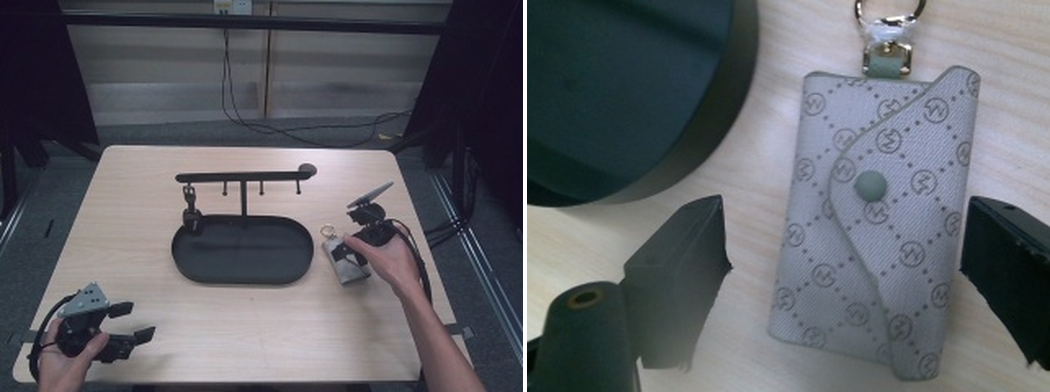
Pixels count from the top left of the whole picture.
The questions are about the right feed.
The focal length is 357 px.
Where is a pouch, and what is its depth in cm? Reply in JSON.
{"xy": [876, 237], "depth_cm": 11.8}
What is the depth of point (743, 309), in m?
0.154
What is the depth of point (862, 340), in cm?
12.6
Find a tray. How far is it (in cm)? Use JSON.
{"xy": [589, 98], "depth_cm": 16.5}
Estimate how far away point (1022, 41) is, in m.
0.136
